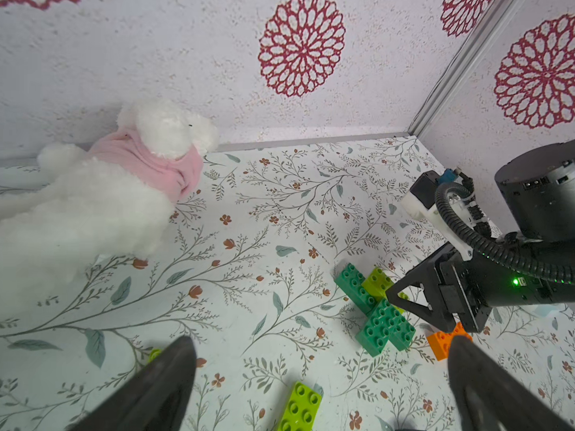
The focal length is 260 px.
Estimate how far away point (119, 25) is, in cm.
32.7
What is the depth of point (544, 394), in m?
0.418
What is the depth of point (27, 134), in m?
0.358
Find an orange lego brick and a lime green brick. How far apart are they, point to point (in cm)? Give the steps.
Orange lego brick: pixel (439, 340), depth ≈ 38.2 cm
Lime green brick: pixel (300, 419), depth ≈ 27.1 cm
Difference in the image plane ≈ 19.2 cm
Depth difference = 38.2 − 27.1 = 11.1 cm
Total distance = √(difference in the image plane² + depth difference²) = √(19.2² + 11.1²) = 22.2 cm
